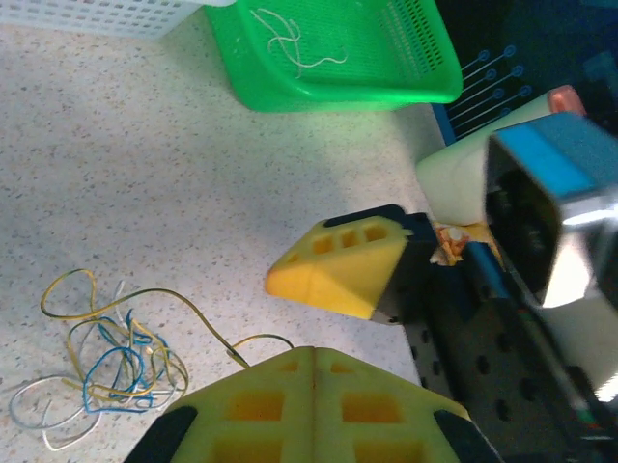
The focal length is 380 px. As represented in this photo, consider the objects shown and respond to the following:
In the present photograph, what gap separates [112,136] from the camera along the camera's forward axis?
1.054 feet

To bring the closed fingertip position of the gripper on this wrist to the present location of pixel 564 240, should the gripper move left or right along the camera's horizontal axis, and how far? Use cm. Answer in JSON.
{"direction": "right", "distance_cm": 5.8}

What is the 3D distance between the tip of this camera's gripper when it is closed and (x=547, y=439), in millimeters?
73

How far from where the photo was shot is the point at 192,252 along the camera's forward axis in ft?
1.103

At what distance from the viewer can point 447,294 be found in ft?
0.527

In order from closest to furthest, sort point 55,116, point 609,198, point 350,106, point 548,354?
point 609,198 < point 548,354 < point 55,116 < point 350,106

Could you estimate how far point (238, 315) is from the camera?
346mm

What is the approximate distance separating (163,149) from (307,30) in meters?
0.288

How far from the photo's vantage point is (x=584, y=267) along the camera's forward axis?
9.1 cm

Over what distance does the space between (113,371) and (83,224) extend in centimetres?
11.5

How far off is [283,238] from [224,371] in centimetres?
14.4

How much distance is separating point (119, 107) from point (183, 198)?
9.7 centimetres

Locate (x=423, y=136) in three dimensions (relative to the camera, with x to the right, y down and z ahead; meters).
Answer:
(0.191, -0.158, 0.626)

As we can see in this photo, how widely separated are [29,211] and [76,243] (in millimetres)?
38

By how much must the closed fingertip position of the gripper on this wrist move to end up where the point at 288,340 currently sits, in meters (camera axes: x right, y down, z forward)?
(-0.022, 0.073, 0.277)

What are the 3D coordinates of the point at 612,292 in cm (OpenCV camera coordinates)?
(6.9, 1.4, 8.5)

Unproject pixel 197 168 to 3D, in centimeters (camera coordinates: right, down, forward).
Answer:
(-10.7, -6.0, 36.1)

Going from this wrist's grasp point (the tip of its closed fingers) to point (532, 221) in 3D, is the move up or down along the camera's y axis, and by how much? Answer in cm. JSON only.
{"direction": "up", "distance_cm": 3.7}

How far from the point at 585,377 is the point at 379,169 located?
43.2 cm

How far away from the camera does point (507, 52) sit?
62.5 centimetres

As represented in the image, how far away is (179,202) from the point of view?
0.341 metres

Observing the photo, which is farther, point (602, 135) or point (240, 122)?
point (240, 122)

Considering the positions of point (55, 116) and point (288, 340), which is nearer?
point (55, 116)

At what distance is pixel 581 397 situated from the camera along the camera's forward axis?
0.375ft

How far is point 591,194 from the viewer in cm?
8.1

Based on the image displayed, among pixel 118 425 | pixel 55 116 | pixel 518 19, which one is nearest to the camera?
pixel 118 425

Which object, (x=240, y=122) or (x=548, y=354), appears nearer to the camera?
(x=548, y=354)
